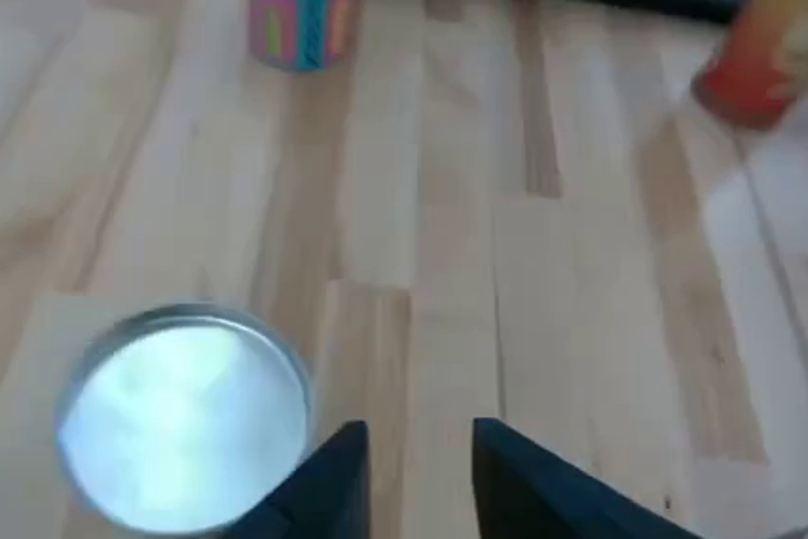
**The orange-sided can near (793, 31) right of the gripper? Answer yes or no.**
Yes

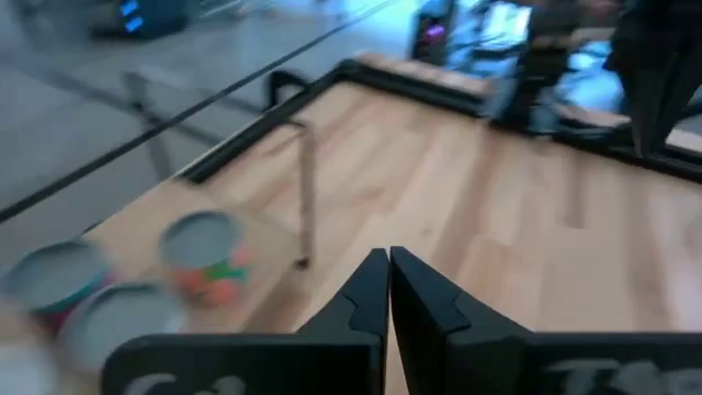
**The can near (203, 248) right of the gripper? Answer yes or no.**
No

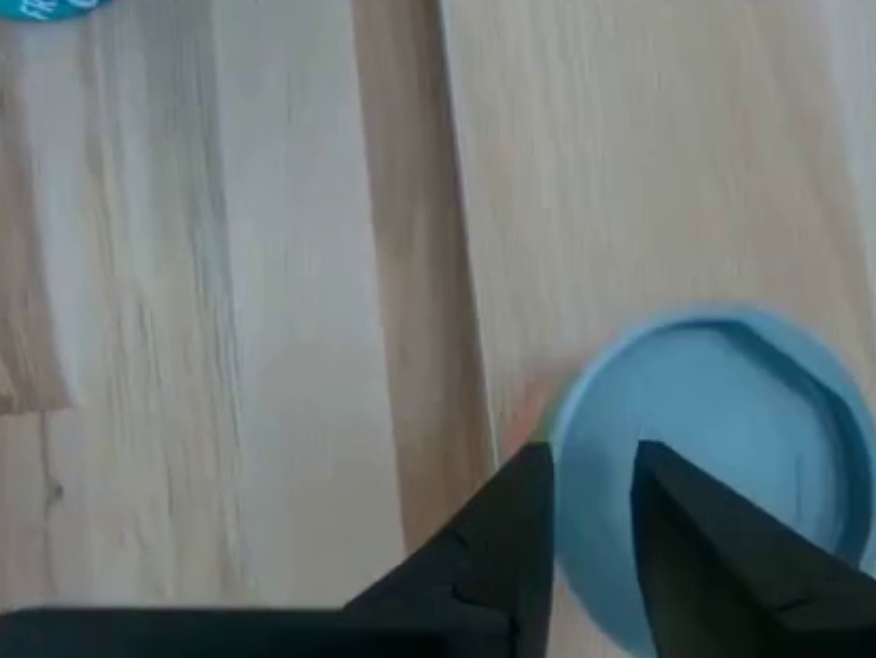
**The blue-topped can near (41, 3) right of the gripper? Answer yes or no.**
No

